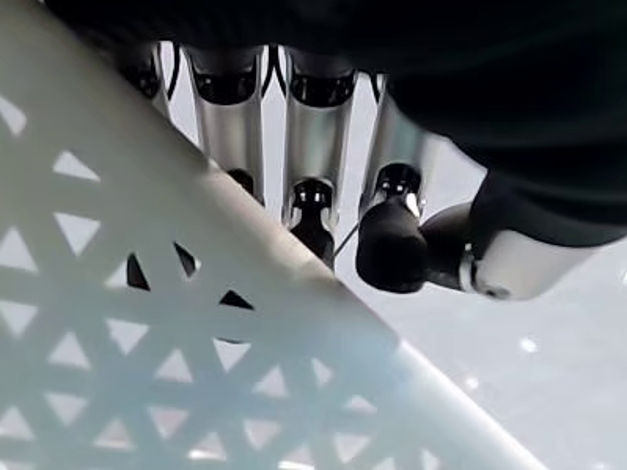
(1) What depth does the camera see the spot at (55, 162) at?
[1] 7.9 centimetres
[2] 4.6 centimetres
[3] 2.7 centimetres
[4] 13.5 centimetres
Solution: [1] 7.9 centimetres
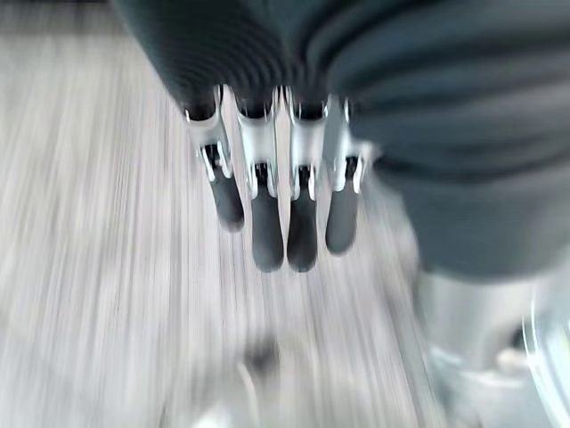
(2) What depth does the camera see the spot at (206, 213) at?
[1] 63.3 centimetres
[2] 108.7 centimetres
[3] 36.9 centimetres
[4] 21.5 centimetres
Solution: [1] 63.3 centimetres
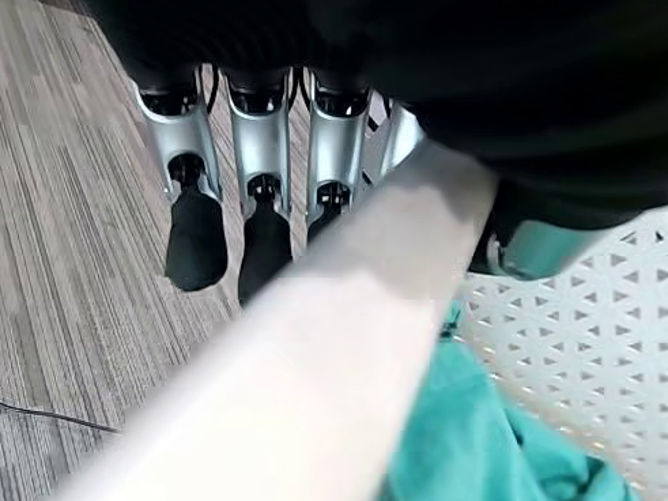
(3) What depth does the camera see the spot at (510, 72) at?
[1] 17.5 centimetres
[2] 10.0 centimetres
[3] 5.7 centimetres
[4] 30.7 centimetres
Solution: [3] 5.7 centimetres
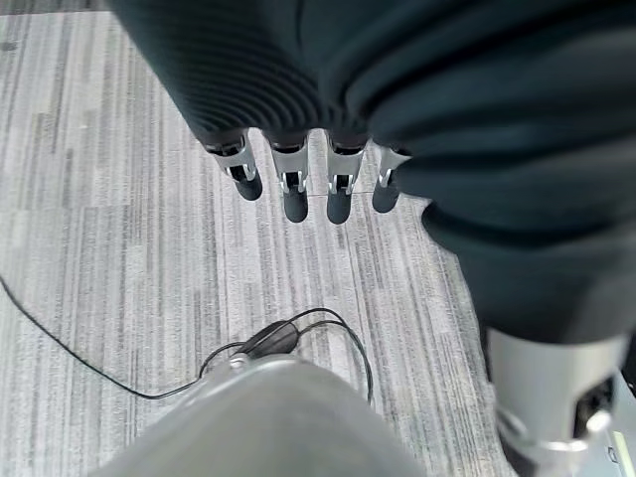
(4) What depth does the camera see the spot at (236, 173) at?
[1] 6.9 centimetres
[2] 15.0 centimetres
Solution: [2] 15.0 centimetres
